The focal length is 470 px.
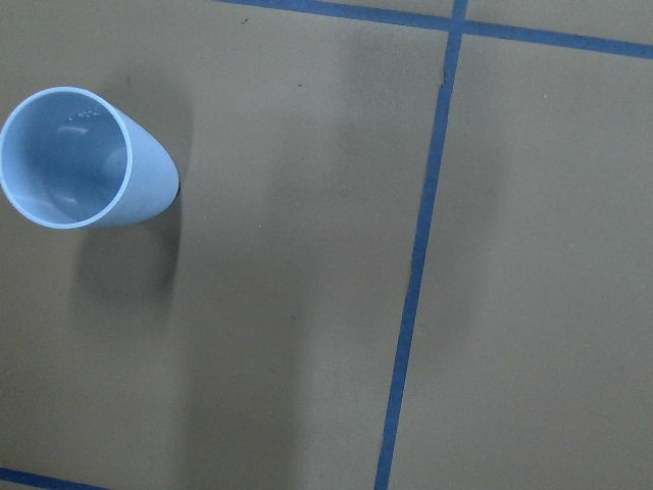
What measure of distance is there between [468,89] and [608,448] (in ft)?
0.935

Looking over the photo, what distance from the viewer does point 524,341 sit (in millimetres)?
349

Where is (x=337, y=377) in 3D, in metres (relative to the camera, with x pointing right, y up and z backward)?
(0.007, -0.101, -0.357)

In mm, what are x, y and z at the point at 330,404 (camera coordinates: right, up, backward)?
(2, -122, -357)

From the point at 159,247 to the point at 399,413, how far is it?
222mm

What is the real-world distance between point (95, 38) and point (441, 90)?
0.269 meters

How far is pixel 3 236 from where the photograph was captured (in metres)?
0.370

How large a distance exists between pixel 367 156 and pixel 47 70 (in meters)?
0.259

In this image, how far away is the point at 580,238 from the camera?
347 mm

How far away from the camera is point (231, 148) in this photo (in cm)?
36.0

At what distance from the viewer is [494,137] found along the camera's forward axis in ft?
1.147

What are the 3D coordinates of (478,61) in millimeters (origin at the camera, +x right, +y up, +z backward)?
(111, 135, -350)

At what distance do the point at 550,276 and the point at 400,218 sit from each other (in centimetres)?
11.8

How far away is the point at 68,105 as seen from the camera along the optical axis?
0.908ft

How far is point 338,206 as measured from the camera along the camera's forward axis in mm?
356

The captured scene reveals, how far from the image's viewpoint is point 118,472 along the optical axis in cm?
36.7

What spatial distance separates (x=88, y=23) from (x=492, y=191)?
336 millimetres

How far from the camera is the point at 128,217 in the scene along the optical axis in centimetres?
29.3
